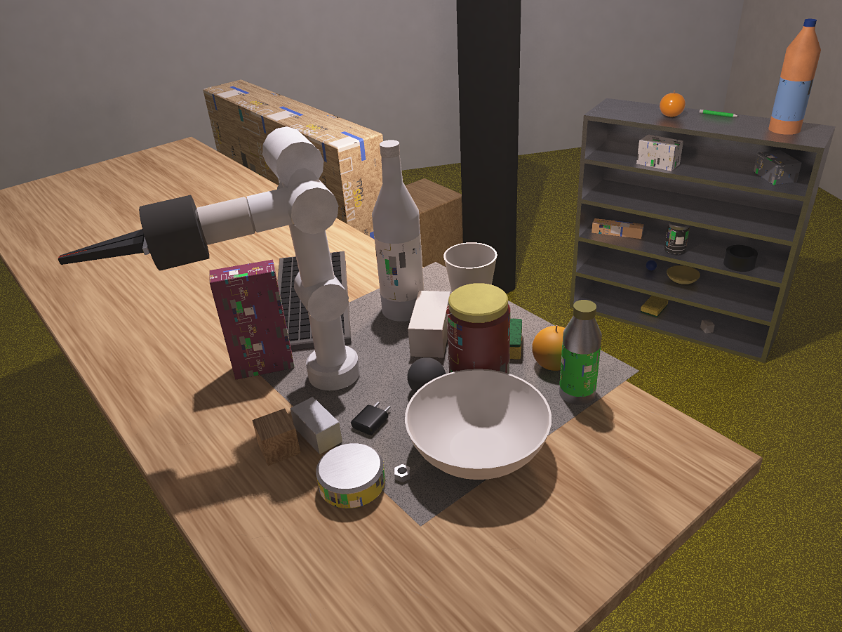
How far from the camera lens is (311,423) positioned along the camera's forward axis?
93.0 cm

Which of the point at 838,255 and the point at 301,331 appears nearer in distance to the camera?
the point at 301,331

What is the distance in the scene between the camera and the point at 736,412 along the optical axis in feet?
7.191

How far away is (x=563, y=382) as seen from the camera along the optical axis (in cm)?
98.2

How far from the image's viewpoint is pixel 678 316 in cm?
261.8

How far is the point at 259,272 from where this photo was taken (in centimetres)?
99.4

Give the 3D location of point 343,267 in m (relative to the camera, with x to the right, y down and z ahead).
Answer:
(-0.148, -0.093, 1.325)

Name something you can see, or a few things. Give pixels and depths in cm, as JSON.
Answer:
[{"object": "bowl", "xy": [478, 423], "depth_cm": 95.8}, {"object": "plug", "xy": [370, 418], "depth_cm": 96.4}]

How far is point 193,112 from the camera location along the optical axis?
142.41 inches

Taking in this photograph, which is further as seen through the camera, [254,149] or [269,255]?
[254,149]

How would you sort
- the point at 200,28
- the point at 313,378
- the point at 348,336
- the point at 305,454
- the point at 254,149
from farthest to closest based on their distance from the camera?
the point at 200,28
the point at 254,149
the point at 348,336
the point at 313,378
the point at 305,454

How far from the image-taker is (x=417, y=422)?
923 millimetres

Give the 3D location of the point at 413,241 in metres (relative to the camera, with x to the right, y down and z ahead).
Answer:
(-0.012, -0.120, 1.112)

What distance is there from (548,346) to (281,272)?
56.1 centimetres

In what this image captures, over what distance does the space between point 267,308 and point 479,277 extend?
0.358m

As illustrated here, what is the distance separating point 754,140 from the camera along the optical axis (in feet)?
6.726

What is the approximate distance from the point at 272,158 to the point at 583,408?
53.9 cm

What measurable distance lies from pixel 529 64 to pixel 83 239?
9.599 ft
